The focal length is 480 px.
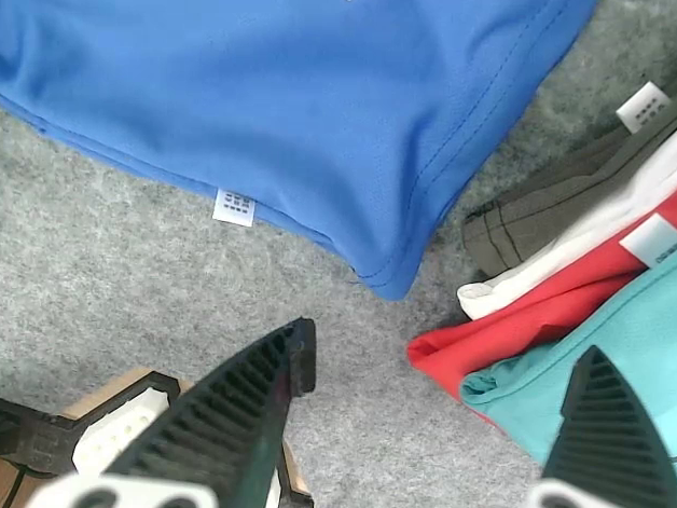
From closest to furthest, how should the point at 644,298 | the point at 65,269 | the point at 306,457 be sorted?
1. the point at 644,298
2. the point at 65,269
3. the point at 306,457

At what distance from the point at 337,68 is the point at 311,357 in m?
0.104

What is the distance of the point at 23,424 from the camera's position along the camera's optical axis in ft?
0.860

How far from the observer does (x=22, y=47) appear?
0.542ft

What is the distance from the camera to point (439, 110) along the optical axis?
7.02 inches

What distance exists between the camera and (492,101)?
171 mm

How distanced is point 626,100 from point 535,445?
0.452 feet

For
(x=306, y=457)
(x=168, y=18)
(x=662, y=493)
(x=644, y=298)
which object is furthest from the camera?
(x=306, y=457)

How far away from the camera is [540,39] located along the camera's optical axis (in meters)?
0.160

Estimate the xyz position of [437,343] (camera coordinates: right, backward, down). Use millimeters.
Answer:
(45, -219, 41)

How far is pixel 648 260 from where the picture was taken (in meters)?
0.149

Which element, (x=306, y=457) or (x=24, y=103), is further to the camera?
(x=306, y=457)

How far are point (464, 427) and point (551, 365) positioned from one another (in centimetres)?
11.3

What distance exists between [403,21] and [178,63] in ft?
0.258

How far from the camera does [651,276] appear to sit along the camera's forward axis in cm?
14.1

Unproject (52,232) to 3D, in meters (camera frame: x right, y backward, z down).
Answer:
(-0.125, -0.216, -0.009)

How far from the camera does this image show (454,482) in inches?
10.87

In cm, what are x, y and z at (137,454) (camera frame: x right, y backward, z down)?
(-3.4, -8.2, 3.4)

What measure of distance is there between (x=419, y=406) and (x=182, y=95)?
0.184 metres

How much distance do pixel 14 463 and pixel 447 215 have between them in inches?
11.10

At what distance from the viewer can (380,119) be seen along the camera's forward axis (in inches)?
6.96

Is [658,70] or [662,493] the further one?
[658,70]
